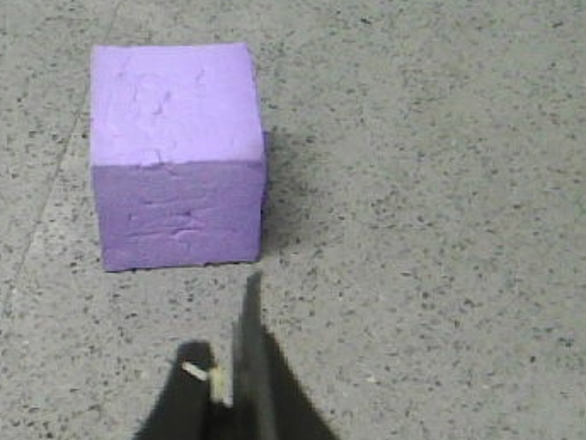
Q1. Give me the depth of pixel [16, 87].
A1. About 368 mm.

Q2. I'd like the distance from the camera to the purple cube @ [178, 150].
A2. The depth is 273 mm.

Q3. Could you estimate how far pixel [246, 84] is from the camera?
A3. About 295 mm from the camera.

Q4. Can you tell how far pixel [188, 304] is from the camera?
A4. Estimated at 305 mm.

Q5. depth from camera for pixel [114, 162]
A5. It's 267 mm away.

